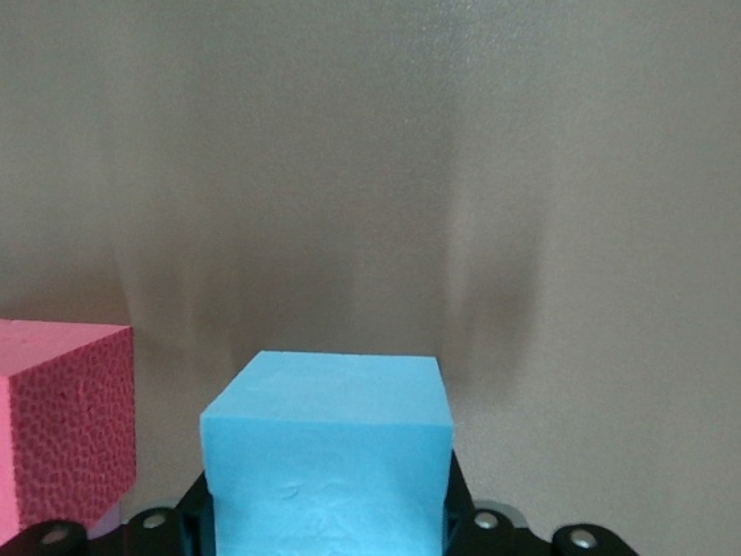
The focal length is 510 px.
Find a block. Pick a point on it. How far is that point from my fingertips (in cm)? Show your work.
Where the fingertips would meet: pixel (335, 490), depth ≈ 16.4 cm
Block: pixel (327, 446), depth ≈ 12.0 cm
Forward = object depth - fingertip depth = 12.0 - 16.4 = -4.4 cm
Right of the fingertips ≈ 0.1 cm
Down from the fingertips ≈ -2.7 cm
Total distance = sqrt(forward^2 + right^2 + down^2) = sqrt((-4.4)^2 + 0.1^2 + (-2.7)^2) = 5.2 cm
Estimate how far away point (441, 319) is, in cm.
17.2
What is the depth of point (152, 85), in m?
0.167
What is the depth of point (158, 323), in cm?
18.0
